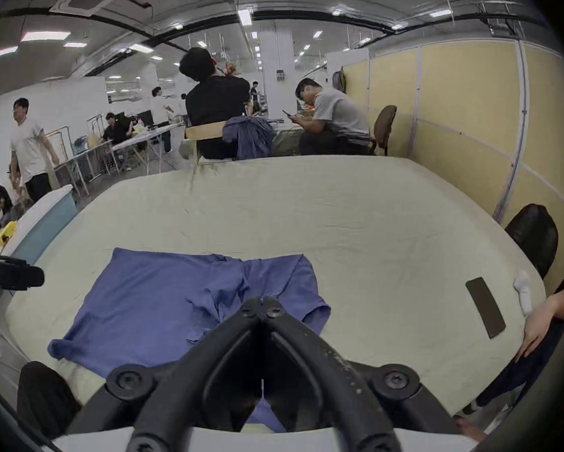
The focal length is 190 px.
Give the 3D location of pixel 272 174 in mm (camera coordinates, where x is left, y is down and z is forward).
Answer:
(38, -229, 835)

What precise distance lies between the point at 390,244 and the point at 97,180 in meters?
5.09

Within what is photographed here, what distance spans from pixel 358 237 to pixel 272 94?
20.341 ft

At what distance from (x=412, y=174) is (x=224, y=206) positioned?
89.3 cm

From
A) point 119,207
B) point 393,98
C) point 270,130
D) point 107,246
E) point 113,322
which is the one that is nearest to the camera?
point 113,322

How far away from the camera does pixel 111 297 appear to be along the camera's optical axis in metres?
0.32

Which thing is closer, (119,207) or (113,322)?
(113,322)

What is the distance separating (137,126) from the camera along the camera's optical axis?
1289 mm

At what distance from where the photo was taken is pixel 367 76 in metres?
1.77

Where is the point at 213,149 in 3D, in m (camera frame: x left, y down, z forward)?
(0.463, -0.522, 1.197)

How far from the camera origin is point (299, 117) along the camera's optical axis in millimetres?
1523

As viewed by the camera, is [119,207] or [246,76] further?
[246,76]

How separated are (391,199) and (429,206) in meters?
0.16

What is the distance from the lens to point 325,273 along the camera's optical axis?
398 mm

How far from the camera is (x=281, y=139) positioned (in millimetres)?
1873

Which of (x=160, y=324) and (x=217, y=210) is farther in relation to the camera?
(x=217, y=210)

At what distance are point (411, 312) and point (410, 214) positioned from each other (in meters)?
0.36

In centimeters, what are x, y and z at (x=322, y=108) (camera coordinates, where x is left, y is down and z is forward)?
(-31.5, -86.0, 124.0)

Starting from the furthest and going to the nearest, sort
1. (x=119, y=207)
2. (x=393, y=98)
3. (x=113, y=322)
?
(x=393, y=98), (x=119, y=207), (x=113, y=322)

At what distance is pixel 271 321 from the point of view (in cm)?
7.5

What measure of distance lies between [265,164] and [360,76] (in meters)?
2.25

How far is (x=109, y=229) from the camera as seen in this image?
1.781 feet

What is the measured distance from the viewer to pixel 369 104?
6.308ft
